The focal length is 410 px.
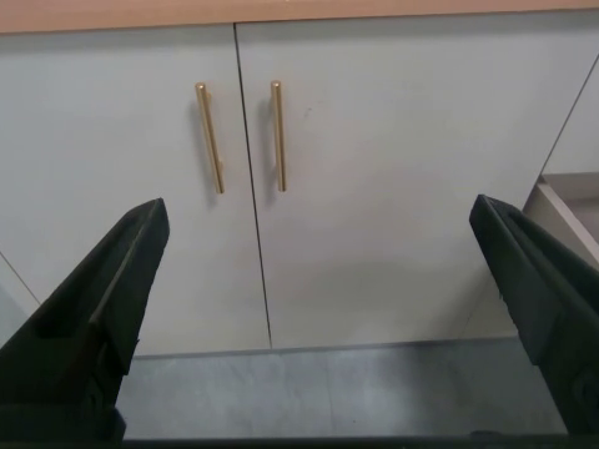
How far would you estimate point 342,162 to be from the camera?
0.517 metres

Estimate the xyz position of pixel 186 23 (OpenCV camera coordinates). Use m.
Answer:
(-0.107, -0.190, 0.379)

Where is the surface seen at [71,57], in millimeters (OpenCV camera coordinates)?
(-228, -167, 399)

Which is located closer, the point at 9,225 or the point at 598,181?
the point at 9,225

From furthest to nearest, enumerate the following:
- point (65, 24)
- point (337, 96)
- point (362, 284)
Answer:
point (362, 284) → point (337, 96) → point (65, 24)

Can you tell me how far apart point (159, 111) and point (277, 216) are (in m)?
0.209

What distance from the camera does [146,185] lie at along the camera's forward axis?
0.516m

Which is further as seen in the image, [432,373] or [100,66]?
[432,373]

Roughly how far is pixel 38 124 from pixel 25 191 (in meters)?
0.111

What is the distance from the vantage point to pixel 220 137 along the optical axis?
0.476 metres

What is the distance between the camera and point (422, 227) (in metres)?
0.614

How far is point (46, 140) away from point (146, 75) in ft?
0.501

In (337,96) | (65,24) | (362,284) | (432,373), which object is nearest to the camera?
(65,24)

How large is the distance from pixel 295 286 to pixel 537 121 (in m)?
0.421

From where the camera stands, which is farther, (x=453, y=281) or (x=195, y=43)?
(x=453, y=281)

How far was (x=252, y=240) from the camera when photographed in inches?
23.59

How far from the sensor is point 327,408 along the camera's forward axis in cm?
85.2

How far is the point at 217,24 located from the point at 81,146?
8.65 inches

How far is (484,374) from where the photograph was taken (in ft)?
2.993

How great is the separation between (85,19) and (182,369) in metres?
0.740

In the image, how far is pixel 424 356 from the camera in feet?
3.085

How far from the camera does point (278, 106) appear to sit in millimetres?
443

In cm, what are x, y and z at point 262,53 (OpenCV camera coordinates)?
(-3.8, -17.4, 41.0)
